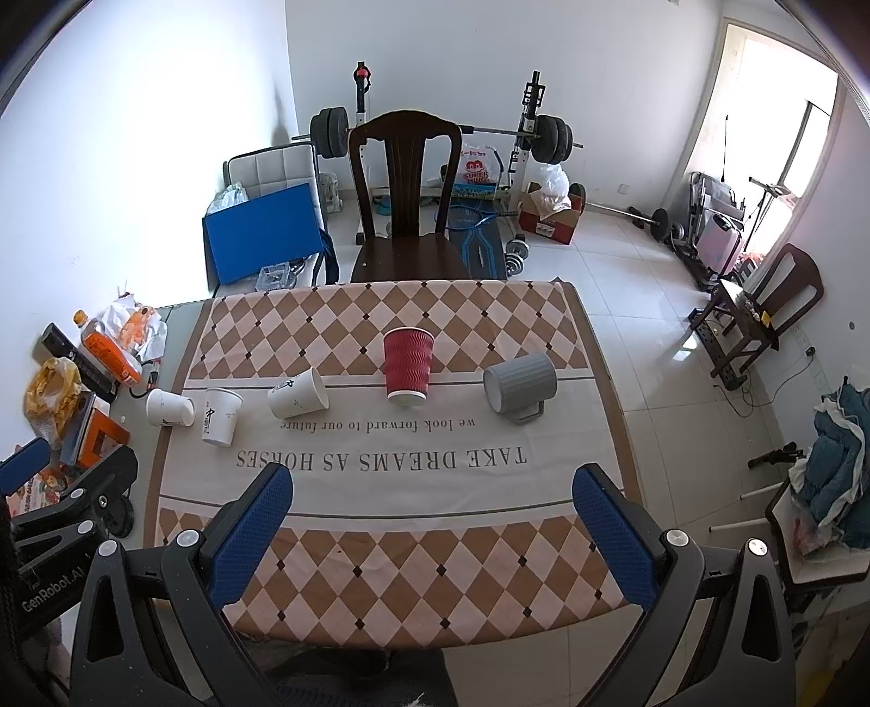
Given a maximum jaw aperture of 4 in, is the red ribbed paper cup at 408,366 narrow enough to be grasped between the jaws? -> yes
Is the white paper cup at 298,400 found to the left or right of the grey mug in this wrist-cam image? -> left
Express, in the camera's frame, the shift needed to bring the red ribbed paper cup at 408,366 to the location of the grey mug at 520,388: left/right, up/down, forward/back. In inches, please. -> right: 6.8 in; down: 1.3 in; back: 0.7 in
